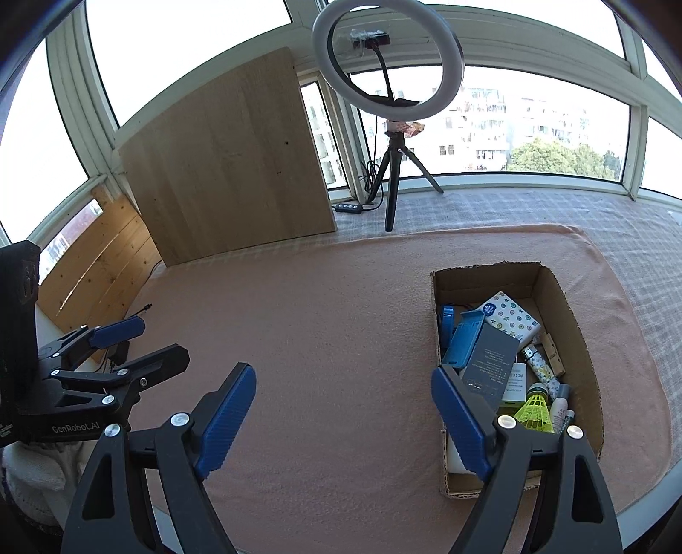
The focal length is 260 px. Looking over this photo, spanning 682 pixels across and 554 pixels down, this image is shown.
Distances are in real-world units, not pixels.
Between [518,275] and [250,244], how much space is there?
54.8 cm

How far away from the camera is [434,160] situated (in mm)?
557

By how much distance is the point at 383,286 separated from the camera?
402 mm

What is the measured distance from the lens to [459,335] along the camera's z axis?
287mm

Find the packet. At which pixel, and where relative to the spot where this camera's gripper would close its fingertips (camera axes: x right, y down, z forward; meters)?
(511, 315), offset (0.200, -0.013, 0.138)

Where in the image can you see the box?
(571, 323)

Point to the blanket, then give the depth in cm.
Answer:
[319,320], 38.9 cm

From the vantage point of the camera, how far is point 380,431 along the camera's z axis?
26.0 centimetres

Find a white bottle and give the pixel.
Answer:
[454,456]

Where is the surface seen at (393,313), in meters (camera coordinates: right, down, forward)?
(0.071, 0.024, 0.364)

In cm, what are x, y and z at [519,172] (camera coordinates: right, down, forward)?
(46.4, -32.3, 51.8)

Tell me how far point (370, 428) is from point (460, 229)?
371 millimetres

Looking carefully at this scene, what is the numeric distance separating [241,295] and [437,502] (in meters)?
0.455

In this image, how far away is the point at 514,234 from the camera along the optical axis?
403mm

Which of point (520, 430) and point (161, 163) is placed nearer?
point (520, 430)

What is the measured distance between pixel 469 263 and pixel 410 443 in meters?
0.286

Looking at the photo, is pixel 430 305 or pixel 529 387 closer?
pixel 529 387

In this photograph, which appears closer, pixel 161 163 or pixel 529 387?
pixel 529 387

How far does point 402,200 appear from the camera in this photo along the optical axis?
22.22 inches

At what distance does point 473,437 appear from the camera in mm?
66

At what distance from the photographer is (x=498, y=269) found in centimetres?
29.3
